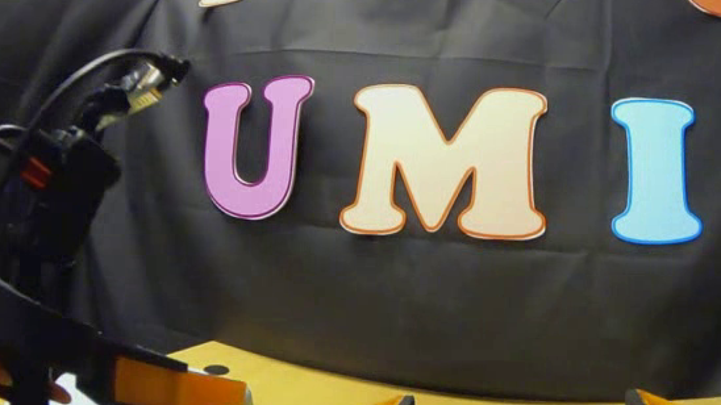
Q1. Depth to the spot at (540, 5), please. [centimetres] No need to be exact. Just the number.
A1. 71

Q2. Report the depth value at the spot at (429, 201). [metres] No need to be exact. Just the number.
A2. 0.70

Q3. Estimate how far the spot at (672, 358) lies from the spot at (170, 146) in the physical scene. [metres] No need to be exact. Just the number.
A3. 1.16

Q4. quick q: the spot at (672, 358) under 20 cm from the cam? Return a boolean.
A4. false

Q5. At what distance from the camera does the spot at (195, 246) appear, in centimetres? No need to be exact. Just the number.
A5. 88

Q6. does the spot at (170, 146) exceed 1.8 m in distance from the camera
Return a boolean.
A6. false

